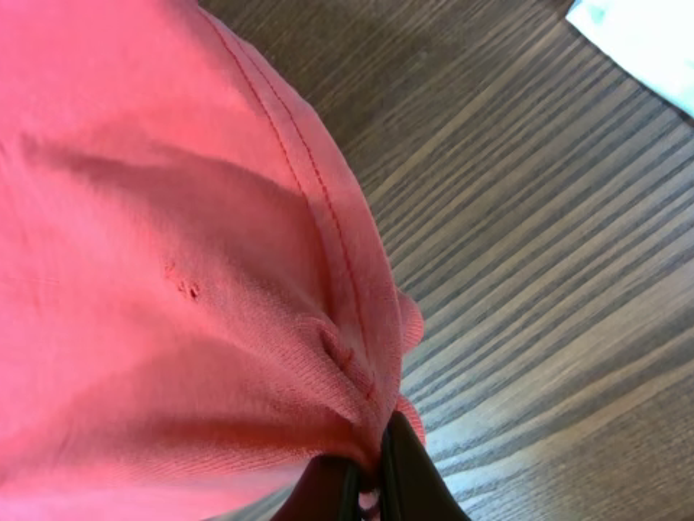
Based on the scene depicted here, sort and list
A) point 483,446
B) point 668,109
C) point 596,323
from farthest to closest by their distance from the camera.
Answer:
point 483,446 > point 596,323 > point 668,109

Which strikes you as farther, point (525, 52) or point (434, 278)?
point (434, 278)

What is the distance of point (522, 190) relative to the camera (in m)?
0.19

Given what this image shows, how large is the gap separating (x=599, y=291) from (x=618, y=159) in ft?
0.18

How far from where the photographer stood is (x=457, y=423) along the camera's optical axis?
22.0 cm

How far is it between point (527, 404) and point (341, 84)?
6.40 inches

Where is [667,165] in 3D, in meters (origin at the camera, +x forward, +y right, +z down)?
(0.170, 0.123, -0.036)

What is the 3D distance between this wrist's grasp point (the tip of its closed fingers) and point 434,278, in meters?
0.12

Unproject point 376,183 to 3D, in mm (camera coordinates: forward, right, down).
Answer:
(200, 13, -33)

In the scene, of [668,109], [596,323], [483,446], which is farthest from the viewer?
[483,446]

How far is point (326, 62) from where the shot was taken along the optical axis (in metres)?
0.19

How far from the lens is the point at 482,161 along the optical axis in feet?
0.61

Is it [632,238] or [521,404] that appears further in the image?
[521,404]

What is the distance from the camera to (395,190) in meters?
0.20

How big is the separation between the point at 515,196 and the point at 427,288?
55mm

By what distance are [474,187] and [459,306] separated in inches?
2.06

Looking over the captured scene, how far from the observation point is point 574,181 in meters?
0.18

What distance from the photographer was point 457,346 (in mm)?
210

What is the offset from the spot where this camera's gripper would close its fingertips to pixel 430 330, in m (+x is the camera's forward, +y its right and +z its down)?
(0.116, 0.032, -0.003)

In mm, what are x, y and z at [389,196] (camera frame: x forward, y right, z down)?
(200, 19, -27)

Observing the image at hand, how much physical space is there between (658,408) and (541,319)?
0.213 feet

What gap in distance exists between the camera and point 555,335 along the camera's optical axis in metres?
0.20

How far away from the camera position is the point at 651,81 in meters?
0.16

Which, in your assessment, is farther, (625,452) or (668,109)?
(625,452)

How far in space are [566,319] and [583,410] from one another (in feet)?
0.15

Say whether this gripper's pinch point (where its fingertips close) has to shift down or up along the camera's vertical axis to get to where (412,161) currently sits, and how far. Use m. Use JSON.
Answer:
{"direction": "up", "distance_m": 0.076}

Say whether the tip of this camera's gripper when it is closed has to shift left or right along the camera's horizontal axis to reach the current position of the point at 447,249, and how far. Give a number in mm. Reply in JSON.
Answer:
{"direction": "right", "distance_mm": 37}
